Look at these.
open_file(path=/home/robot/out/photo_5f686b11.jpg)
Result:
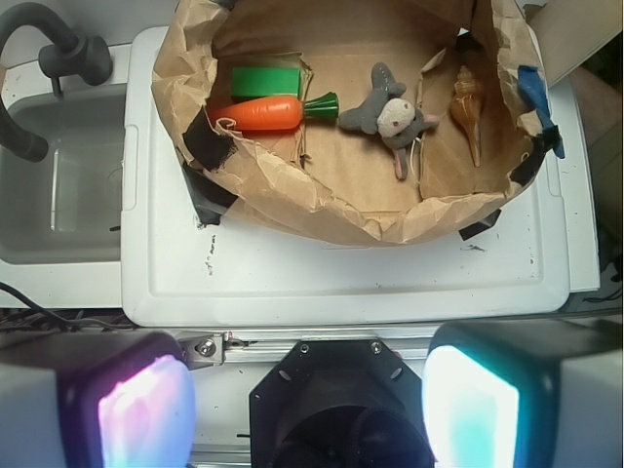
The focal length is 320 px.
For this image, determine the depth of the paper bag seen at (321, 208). 16.8 centimeters
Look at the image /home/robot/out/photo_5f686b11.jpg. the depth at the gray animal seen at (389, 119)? 25.2 centimeters
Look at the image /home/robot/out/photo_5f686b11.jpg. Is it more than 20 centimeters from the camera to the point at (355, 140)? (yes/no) yes
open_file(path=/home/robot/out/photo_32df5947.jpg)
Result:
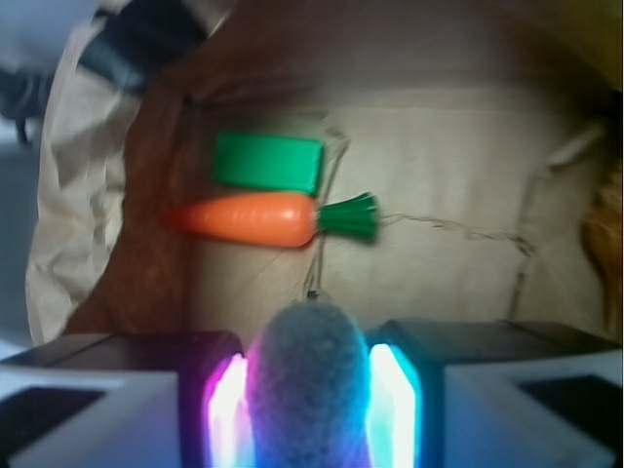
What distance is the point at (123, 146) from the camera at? 11.0 centimeters
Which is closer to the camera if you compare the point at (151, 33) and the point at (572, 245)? the point at (151, 33)
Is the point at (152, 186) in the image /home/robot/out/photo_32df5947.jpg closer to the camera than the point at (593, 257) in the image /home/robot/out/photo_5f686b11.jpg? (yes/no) yes
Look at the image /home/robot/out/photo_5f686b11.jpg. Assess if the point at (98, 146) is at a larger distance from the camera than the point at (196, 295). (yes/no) yes
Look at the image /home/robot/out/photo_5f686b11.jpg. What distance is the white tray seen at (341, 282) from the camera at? 28.5 centimeters
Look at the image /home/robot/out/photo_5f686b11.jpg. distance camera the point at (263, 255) 29.0 centimeters
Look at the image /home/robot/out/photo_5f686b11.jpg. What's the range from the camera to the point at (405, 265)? 28.4 centimeters
